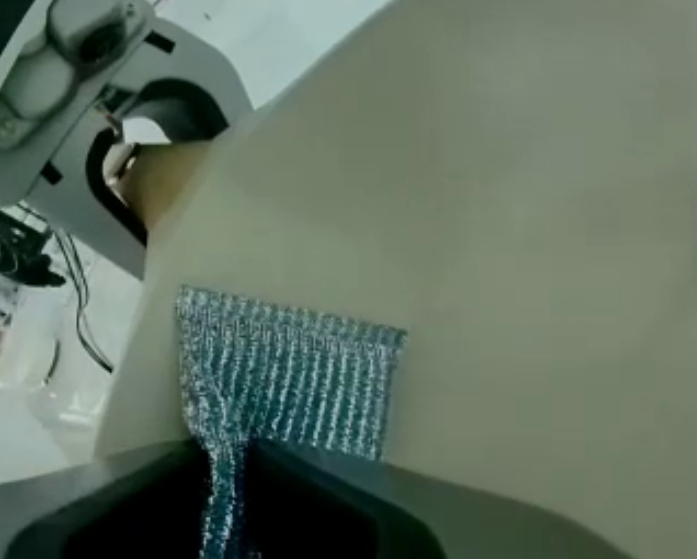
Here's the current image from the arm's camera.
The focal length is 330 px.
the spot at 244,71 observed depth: 0.51 metres.
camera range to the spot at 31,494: 0.04 metres.
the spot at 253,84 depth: 0.52 metres.
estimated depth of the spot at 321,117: 0.12 metres.
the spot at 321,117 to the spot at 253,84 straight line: 0.51 metres.
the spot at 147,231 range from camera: 0.13 metres.
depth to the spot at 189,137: 0.14 metres.
